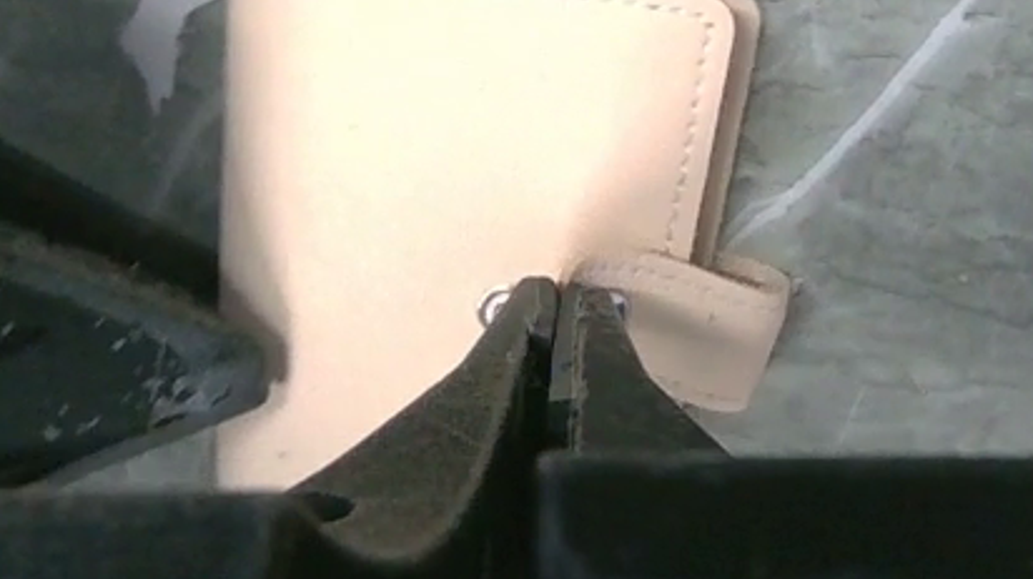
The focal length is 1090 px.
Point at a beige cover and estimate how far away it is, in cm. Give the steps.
Pixel: (490, 88)
Endpoints: (224, 196), (723, 196)
Apparent size = 723 − 224 = 499 px
Physical size ≈ 7.4 cm
Depth = focal length × physical size / apparent size = 1090 × 7.4 / 499 = 16.2 cm
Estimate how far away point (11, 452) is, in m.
0.148
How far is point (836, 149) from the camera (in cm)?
16.5
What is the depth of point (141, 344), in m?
0.153
